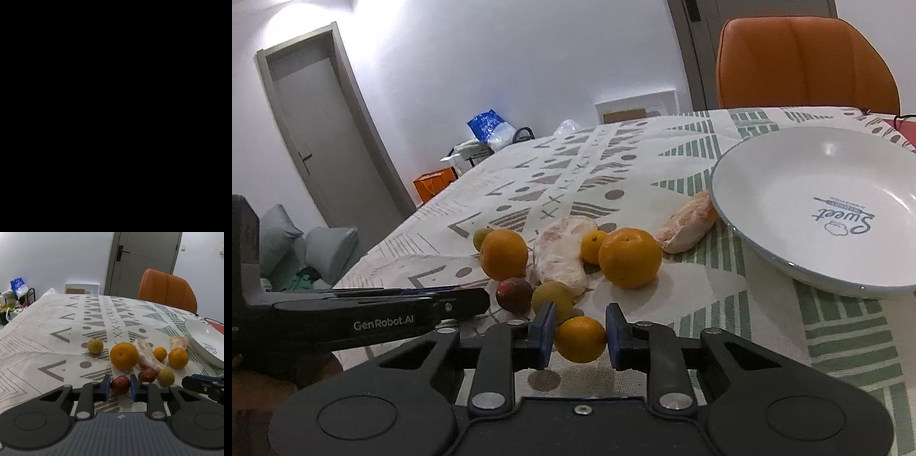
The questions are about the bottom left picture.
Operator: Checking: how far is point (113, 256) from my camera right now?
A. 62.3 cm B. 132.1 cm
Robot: B.
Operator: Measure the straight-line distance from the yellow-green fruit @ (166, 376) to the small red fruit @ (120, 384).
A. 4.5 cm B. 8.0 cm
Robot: B.
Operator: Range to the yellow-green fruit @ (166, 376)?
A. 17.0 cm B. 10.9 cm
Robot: A.
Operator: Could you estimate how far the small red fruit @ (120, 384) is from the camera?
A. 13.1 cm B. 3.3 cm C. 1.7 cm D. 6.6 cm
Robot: A.
